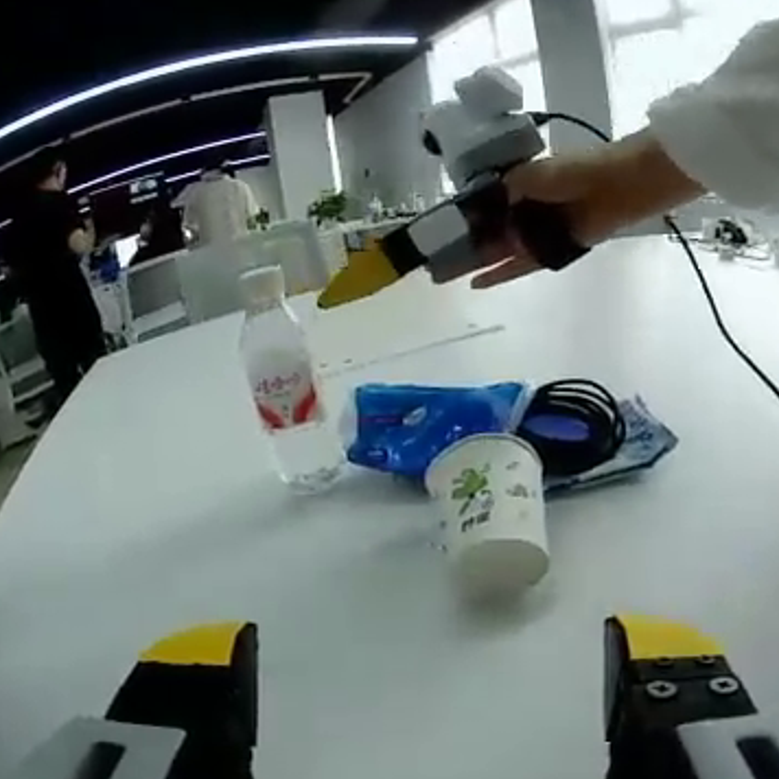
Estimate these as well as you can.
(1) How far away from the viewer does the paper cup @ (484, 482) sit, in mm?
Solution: 252
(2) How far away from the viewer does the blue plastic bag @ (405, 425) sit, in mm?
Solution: 350
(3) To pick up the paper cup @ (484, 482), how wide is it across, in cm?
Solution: 5.8
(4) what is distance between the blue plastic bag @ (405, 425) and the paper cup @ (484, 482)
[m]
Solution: 0.113
